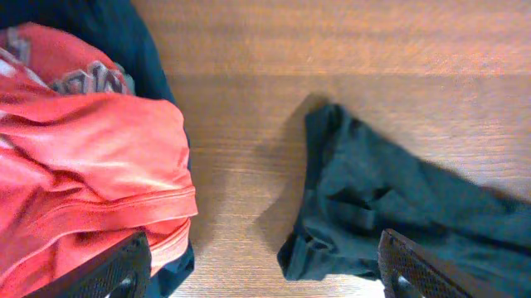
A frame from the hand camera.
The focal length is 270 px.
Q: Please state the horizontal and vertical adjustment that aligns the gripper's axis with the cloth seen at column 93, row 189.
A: left: 4.8 inches / down: 1.4 inches
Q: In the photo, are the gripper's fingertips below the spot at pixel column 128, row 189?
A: yes
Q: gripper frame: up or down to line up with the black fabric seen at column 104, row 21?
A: up
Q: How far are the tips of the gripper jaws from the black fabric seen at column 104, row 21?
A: 9.6 inches
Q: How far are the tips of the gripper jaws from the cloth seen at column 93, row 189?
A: 6.0 inches
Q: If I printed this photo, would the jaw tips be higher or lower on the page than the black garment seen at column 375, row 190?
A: lower
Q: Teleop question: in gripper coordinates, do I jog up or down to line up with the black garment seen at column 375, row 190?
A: down
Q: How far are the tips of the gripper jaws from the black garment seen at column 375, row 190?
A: 8.0 inches
